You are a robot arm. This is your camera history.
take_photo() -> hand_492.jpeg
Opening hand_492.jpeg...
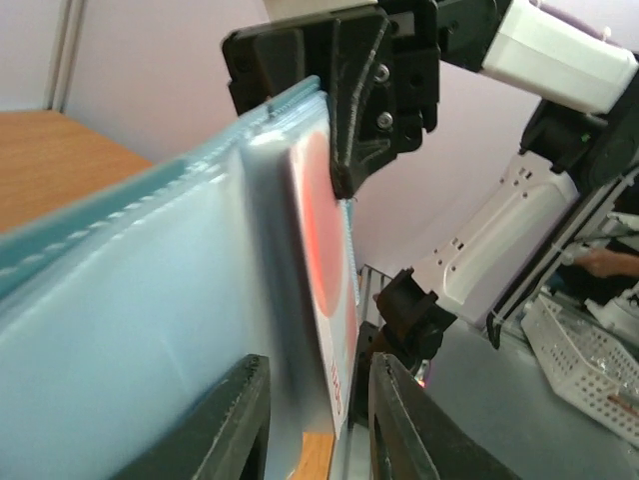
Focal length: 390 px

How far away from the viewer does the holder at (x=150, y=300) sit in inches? about 2.4 in
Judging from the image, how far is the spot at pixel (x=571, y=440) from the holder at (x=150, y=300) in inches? about 30.2 in
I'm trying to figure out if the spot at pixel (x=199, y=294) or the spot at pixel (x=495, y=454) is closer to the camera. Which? the spot at pixel (x=199, y=294)
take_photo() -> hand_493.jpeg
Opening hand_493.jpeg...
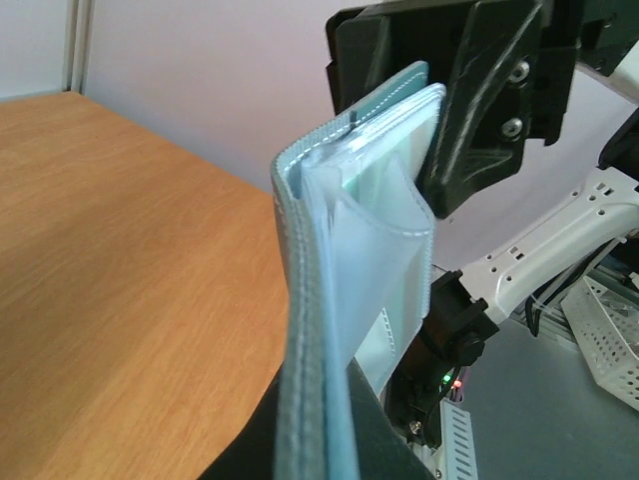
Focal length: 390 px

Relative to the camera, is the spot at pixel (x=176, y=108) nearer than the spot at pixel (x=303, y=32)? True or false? false
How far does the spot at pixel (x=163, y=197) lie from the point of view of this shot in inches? about 23.7 in
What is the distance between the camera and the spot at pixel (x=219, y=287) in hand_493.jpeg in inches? about 19.7 in
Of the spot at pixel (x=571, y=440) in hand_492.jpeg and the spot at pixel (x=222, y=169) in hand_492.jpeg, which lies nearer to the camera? the spot at pixel (x=222, y=169) in hand_492.jpeg
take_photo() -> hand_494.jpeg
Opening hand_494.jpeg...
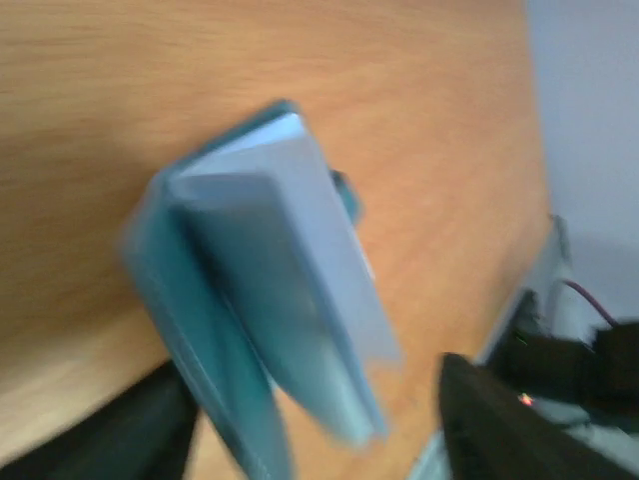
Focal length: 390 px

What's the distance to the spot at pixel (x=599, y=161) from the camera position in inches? about 21.3 in
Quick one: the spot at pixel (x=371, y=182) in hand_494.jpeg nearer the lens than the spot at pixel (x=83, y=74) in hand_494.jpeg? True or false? false
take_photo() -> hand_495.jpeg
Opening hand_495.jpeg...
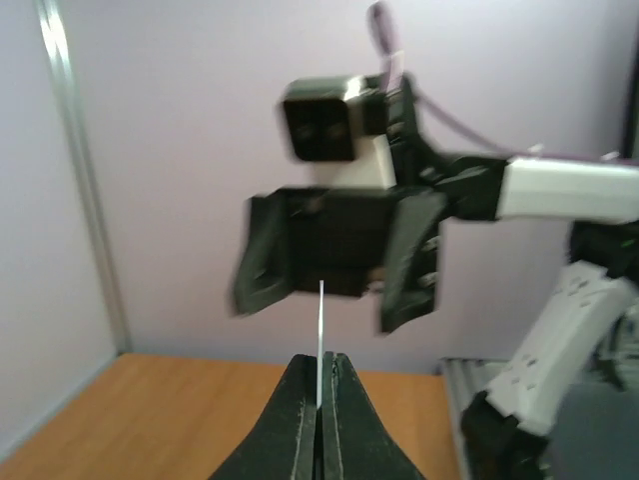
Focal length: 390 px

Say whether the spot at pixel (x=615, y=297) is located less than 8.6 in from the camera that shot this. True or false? false
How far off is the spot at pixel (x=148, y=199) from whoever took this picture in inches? about 31.5 in
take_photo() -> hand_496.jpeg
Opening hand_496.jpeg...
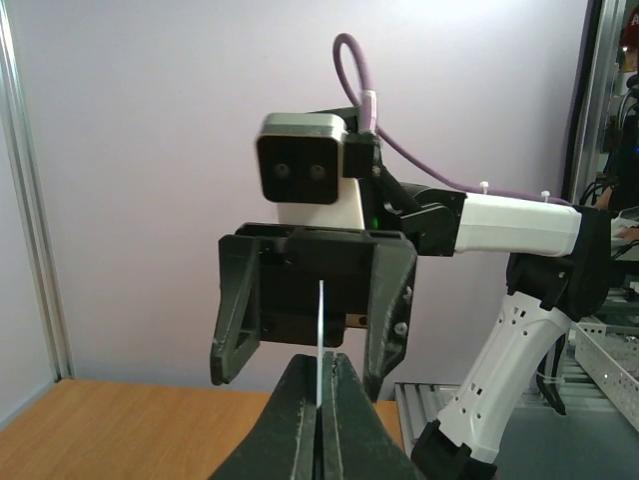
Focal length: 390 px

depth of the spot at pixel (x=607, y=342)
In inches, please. about 31.8 in
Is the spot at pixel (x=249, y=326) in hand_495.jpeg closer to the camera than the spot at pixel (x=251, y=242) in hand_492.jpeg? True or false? false
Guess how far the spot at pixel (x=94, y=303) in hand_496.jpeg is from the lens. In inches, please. about 32.0 in
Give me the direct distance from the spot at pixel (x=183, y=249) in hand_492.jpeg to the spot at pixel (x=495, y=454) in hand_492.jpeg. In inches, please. about 23.0 in
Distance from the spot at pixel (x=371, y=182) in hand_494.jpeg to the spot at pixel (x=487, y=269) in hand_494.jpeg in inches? about 8.3 in
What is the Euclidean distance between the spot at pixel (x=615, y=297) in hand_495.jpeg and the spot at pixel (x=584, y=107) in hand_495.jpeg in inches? about 14.6 in
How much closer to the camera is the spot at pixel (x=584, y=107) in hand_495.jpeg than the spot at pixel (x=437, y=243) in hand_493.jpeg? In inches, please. 5.6 in
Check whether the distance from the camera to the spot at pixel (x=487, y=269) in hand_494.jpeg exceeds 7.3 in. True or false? true
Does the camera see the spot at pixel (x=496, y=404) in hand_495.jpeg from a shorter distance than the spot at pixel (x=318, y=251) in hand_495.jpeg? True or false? false
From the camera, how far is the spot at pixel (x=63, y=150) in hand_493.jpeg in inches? about 23.2 in
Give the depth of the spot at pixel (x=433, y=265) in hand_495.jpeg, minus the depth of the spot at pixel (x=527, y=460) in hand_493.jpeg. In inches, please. -10.4 in
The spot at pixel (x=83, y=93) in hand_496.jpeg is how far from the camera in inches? about 27.6 in
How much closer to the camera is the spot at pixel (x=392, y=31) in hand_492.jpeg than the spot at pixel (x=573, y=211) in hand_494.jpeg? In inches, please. 16.4 in
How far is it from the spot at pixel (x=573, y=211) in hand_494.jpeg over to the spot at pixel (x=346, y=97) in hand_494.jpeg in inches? about 20.7 in
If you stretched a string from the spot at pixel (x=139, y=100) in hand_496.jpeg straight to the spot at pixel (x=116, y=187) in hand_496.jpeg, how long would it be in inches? about 6.7 in
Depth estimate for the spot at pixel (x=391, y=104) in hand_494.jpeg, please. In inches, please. about 10.3 in
